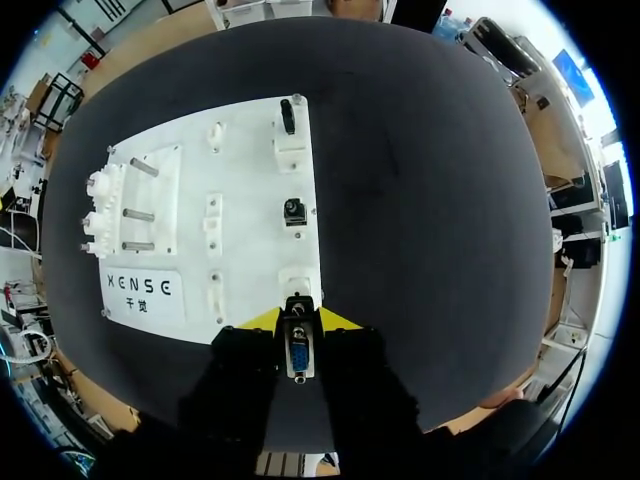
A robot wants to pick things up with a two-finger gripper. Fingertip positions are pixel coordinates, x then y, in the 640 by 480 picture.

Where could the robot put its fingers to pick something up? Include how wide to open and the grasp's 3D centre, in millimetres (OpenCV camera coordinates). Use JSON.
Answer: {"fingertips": [[271, 146], [310, 112]], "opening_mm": 48, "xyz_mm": [-14, -90, 165]}

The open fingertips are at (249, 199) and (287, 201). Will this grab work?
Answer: No

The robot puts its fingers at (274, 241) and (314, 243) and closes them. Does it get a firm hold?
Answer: No

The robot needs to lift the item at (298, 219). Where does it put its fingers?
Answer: [[273, 215], [319, 213]]

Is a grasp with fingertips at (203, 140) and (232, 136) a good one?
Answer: Yes

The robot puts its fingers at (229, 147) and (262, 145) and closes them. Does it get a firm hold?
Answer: No

